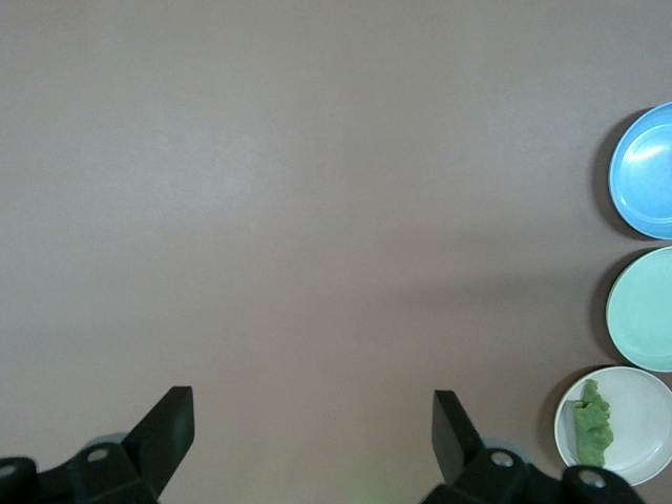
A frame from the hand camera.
The point at (477, 232) lies at roughly 62 centimetres from the camera.
The vector from the point at (337, 330) to the point at (477, 232) has a length of 26 centimetres.
The point at (502, 84) has a depth from the camera of 59 centimetres.
